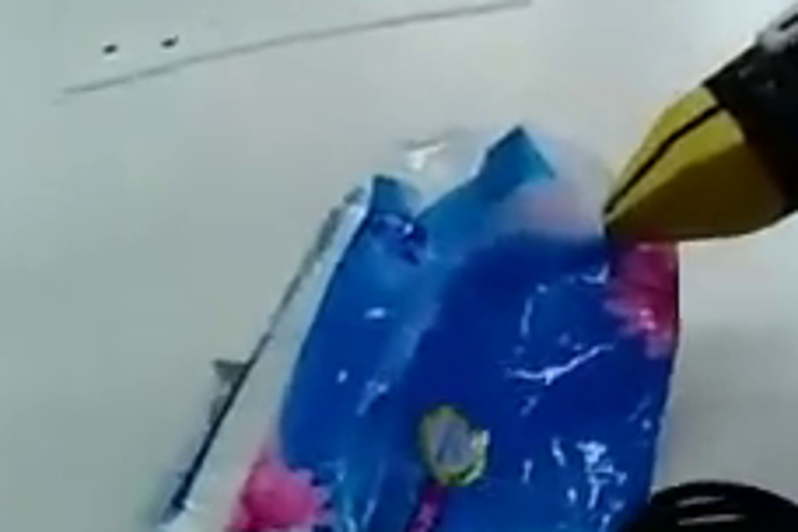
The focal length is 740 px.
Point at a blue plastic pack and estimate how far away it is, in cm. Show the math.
Position in the image: (432, 439)
Opposite edges: (274, 317), (635, 503)
Size in pixels = √((635 − 274)² + (503 − 317)²) = 406 px
Real size ≈ 9.8 cm
Depth = focal length × real size / size in pixels = 740 × 9.8 / 406 = 17.9 cm
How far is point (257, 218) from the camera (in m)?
0.274
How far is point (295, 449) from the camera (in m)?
0.157
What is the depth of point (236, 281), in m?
0.249
